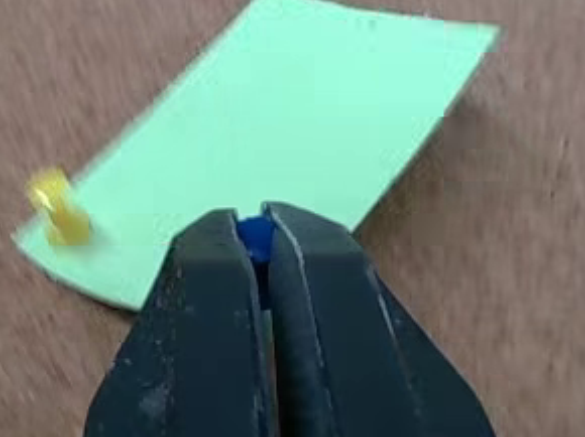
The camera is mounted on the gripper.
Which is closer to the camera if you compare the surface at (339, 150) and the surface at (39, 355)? The surface at (39, 355) is nearer the lens.
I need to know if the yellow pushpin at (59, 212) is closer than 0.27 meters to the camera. Yes
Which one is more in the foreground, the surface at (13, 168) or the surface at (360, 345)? It's the surface at (360, 345).
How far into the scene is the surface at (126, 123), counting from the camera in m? Estimated at 0.143 meters.
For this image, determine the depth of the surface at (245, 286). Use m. Maybe 0.078 meters.
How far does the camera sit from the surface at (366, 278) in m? Approximately 0.081 meters.
